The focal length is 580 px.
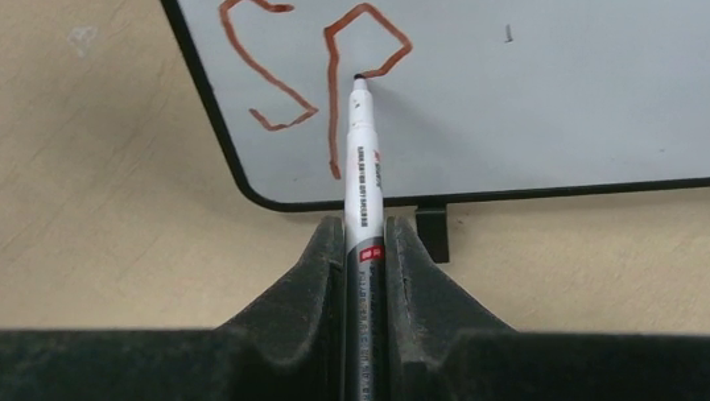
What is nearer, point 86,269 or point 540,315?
point 540,315

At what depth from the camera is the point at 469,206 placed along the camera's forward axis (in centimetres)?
27.0

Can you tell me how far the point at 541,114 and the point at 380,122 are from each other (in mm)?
60

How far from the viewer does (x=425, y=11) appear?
17.8 cm

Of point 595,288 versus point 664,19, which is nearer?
point 664,19

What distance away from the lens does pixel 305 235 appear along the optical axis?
0.906 feet

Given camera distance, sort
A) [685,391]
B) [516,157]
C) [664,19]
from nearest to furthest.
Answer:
[685,391] < [664,19] < [516,157]

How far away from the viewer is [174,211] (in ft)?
0.930

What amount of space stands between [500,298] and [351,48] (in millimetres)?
139

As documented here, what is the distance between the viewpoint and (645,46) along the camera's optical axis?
0.605ft

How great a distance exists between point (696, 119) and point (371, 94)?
122mm

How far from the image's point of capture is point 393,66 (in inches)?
7.67

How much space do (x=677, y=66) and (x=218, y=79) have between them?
15.9 cm

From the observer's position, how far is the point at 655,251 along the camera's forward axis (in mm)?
260

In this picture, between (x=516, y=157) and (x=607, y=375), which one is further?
(x=516, y=157)

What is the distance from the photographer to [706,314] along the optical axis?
255 mm

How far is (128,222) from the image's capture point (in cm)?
28.5

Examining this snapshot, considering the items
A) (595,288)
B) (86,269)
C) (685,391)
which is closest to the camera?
(685,391)

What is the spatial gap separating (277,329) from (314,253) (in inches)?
1.38

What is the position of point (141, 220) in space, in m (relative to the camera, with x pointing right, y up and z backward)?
(-0.104, -0.010, -0.284)

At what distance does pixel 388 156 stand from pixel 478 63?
0.054 m

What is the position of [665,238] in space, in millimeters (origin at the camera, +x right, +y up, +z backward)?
(144, -17, -260)

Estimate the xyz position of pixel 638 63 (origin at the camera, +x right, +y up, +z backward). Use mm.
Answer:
(97, 47, -189)
